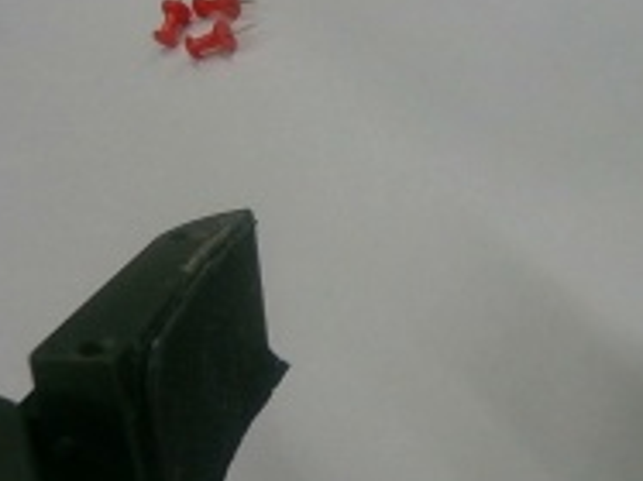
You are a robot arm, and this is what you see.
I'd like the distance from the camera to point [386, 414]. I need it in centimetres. 14.7
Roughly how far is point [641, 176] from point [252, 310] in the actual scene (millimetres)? 96
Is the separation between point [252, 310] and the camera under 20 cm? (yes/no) Yes.
